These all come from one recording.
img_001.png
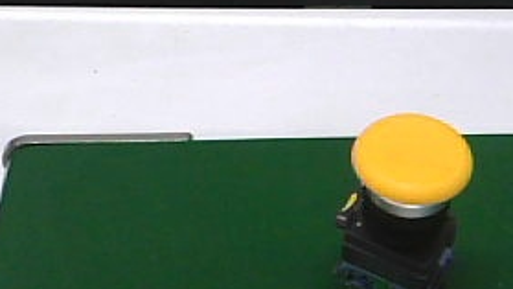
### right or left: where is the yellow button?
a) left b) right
b

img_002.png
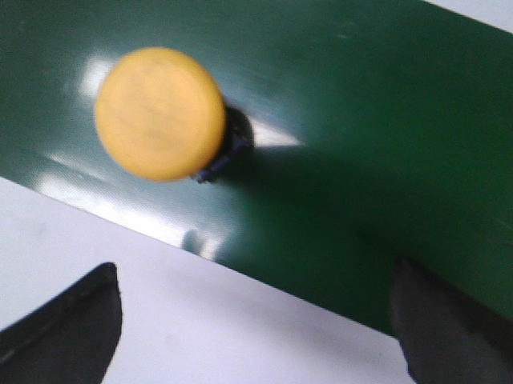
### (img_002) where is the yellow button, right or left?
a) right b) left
b

